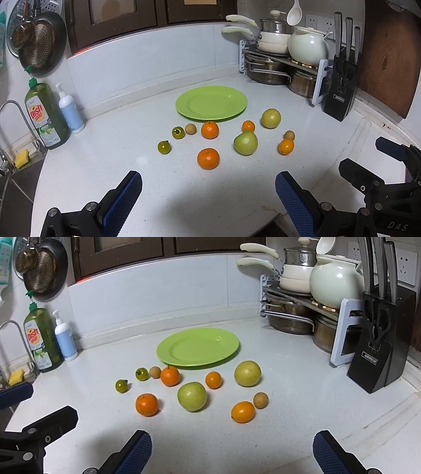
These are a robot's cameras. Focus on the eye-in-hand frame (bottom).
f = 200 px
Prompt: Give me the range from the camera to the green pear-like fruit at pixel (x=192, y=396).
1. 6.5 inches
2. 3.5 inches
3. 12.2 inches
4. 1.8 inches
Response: 3

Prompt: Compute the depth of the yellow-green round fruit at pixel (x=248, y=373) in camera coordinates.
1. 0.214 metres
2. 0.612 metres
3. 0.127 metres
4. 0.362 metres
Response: 4

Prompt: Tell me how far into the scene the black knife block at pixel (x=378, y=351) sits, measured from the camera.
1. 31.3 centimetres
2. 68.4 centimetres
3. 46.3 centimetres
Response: 1

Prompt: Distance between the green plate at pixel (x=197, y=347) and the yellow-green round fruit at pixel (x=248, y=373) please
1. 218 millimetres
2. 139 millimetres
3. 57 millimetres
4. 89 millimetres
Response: 1

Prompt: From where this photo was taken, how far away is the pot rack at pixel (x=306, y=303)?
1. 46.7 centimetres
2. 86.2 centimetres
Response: 1

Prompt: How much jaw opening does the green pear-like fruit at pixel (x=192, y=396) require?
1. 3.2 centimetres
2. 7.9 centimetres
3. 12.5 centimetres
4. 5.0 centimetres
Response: 4

